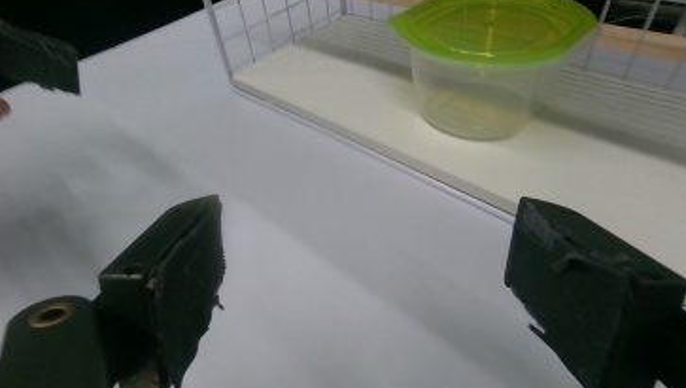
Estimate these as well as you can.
Q: Need depth of the surface at (x=516, y=19) from the camera.
A: From the lens, the surface at (x=516, y=19) is about 25.8 cm away.
Q: Depth to the green lid located at (x=494, y=19), please.
A: The green lid located at (x=494, y=19) lies at roughly 26.4 cm from the camera.
Q: Between the surface at (x=452, y=46) and the surface at (x=433, y=313), what's closest to the camera?
A: Between the surface at (x=452, y=46) and the surface at (x=433, y=313), the one closer to the camera is the surface at (x=433, y=313).
